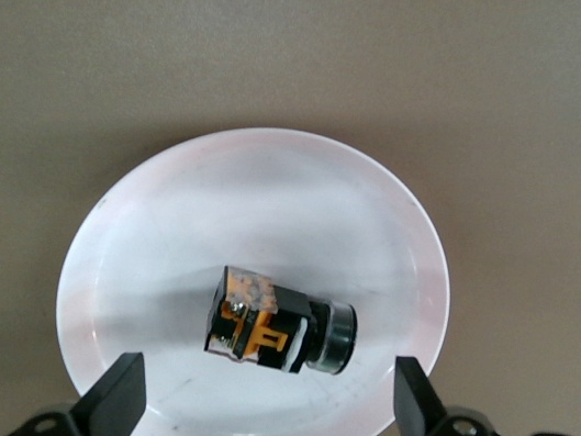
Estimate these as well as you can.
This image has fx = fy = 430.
Input: Which of these two is further from the camera: pixel <362, 34>, pixel <254, 380>?
Output: pixel <254, 380>
Input: Give me the range from the camera to pixel <377, 54>. Report lengths in centimeters.
Output: 19.4 cm
Input: Please tell me the depth of pixel <30, 301> as seen from the camera. Report lengths in centimeters.
Output: 20.9 cm
Input: is pixel <421, 37> nearer to camera compared to pixel <526, 242>
Reply YES or NO.
Output: YES
Input: For this image, is pixel <107, 373> less than 8.9 cm away from the camera? Reply YES or NO.
Output: NO
